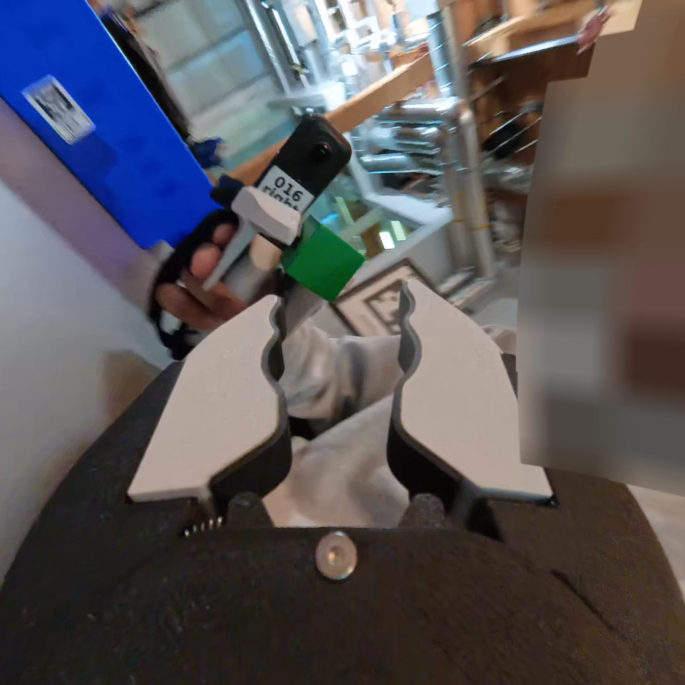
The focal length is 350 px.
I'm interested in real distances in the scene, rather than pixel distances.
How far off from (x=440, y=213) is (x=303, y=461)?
144.88 inches

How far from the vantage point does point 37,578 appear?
54 mm

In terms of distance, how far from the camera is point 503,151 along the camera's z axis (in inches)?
117.59

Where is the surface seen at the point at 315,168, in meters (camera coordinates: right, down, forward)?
(-0.021, -0.137, 0.262)

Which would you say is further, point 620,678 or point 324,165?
point 324,165

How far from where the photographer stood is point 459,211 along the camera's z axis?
301.0cm

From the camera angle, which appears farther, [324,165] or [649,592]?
[324,165]

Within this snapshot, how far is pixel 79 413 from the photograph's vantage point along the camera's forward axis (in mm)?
157

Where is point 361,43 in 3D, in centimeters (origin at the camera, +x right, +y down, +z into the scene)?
(19.1, -297.6, 321.9)

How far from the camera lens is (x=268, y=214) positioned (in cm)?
15.0

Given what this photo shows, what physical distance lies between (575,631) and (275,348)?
0.080m

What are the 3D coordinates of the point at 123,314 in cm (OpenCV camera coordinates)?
(-15.7, -2.2, 24.8)

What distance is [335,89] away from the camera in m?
3.778

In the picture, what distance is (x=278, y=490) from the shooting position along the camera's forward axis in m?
0.321

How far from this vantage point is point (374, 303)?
0.989m

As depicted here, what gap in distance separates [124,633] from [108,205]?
0.403m

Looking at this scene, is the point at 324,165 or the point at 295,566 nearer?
the point at 295,566

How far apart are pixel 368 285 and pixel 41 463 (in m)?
0.933

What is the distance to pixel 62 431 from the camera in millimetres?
143

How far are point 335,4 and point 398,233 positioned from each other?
273.1 cm

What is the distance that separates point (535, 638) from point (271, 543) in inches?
1.40
